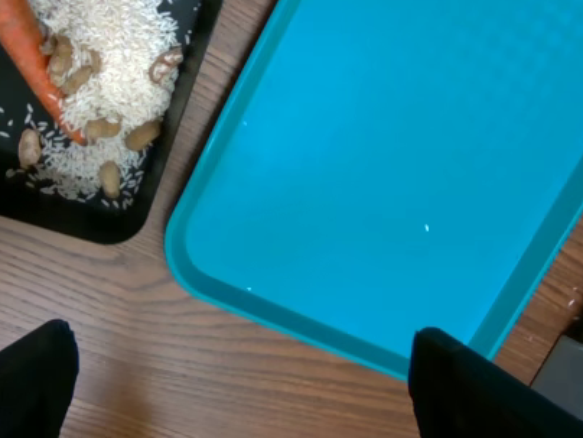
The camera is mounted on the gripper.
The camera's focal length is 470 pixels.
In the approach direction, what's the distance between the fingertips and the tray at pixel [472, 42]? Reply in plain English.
Approx. 28.6 cm.
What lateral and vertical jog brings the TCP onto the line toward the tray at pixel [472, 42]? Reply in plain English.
I'd say 16.9 cm right and 1.0 cm up.
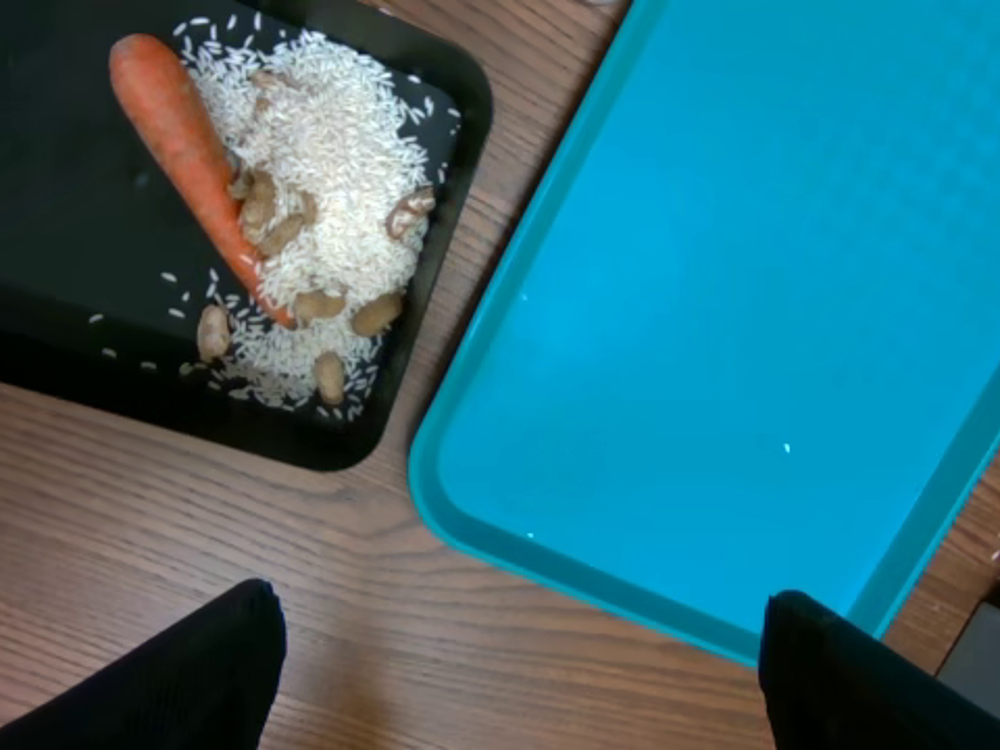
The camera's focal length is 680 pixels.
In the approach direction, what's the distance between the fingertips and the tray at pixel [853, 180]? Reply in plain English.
Approx. 28.6 cm.
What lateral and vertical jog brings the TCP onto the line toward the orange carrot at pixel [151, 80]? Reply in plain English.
I'd say 14.5 cm left and 6.1 cm up.
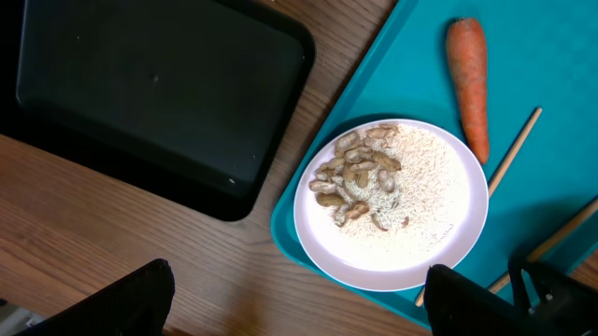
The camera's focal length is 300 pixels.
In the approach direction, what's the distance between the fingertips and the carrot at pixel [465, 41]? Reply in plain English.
Approx. 18.8 cm.
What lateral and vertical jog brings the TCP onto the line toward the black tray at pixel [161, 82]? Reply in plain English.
I'd say 13.1 cm left and 2.0 cm up.
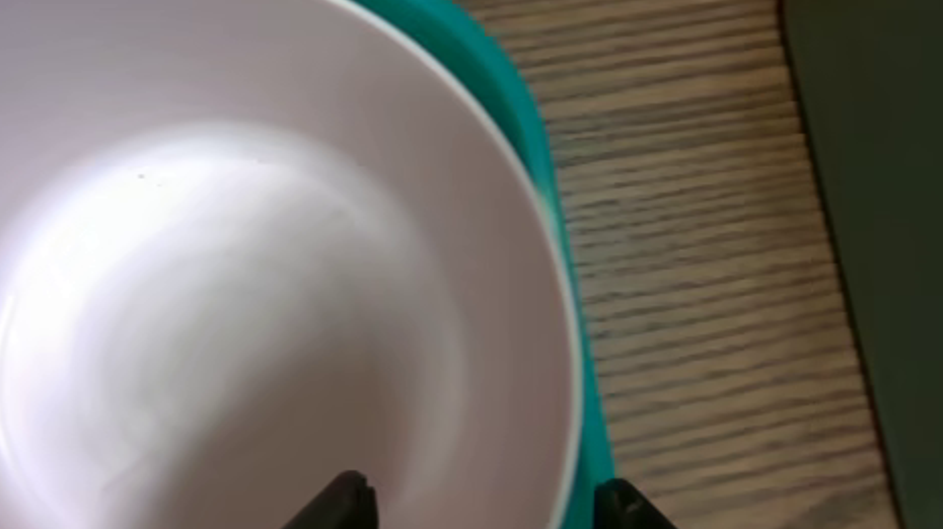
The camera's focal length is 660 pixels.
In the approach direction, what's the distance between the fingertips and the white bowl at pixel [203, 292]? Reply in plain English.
Approx. 4.4 cm.
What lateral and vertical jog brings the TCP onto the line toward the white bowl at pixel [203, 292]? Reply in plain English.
I'd say 5.5 cm left and 1.2 cm up.
